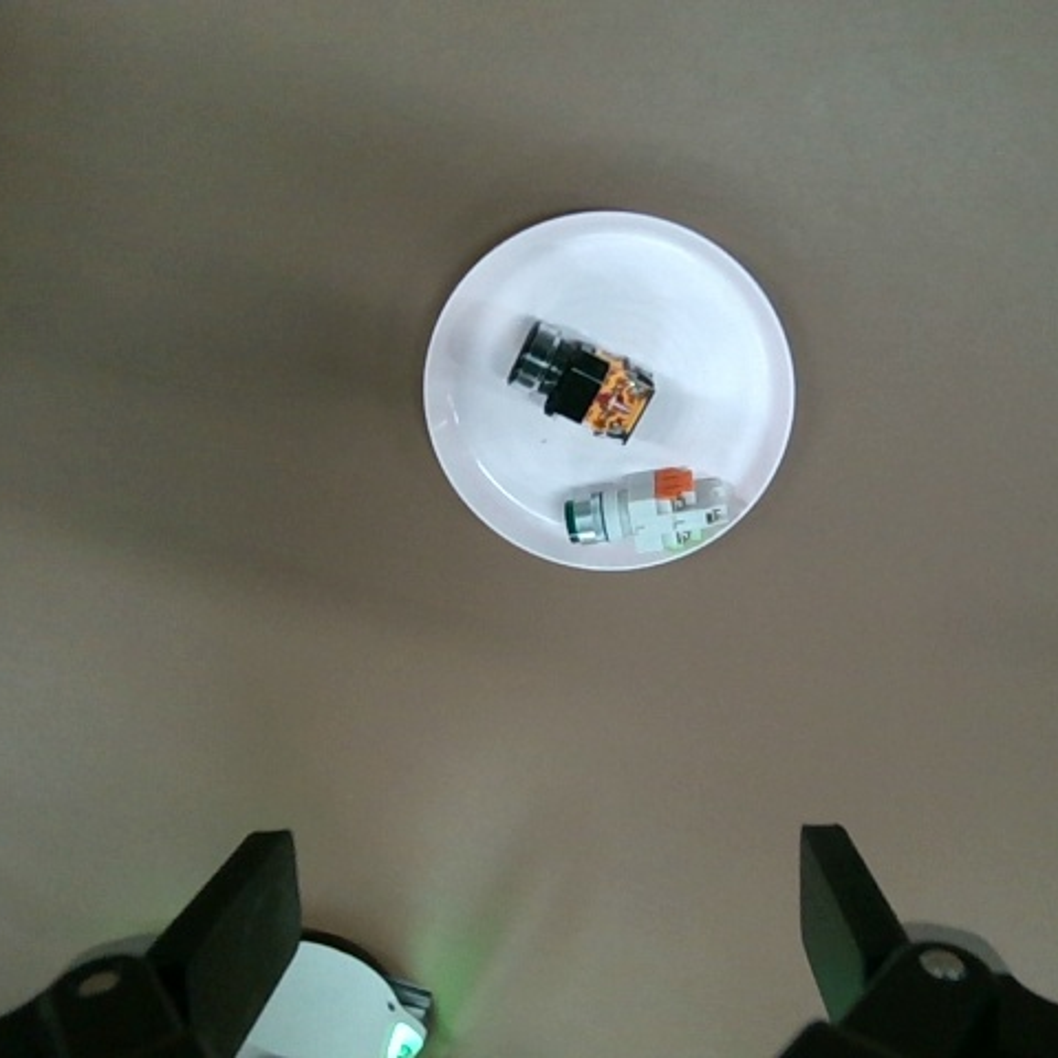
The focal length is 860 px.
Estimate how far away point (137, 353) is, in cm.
44.2
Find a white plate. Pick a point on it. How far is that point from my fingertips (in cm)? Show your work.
Where the fingertips would meet: pixel (548, 843), depth ≈ 16.4 cm
White plate: pixel (631, 281), depth ≈ 40.9 cm
Ahead = object depth − fingertip depth = 40.9 − 16.4 = 24.5 cm
Right of the fingertips ≈ 2.4 cm
Down from the fingertips ≈ -18.0 cm
Distance = √(ahead² + right² + down²) = √(24.5² + 2.4² + (-18.0)²) = 30.5 cm
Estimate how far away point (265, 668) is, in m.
0.525
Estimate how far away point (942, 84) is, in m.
0.373
